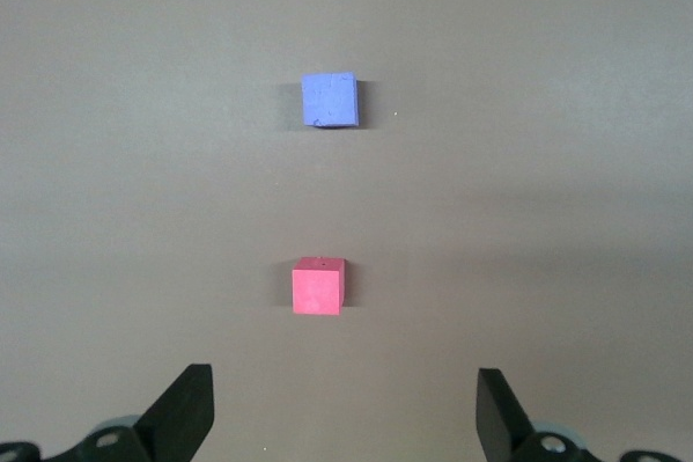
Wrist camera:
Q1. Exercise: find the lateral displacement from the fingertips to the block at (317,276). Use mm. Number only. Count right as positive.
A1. -61

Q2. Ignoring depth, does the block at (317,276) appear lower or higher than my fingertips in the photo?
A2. higher

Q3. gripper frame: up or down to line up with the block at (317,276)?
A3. down

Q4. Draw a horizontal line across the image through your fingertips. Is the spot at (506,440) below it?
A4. yes

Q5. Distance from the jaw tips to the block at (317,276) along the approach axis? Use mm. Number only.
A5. 400

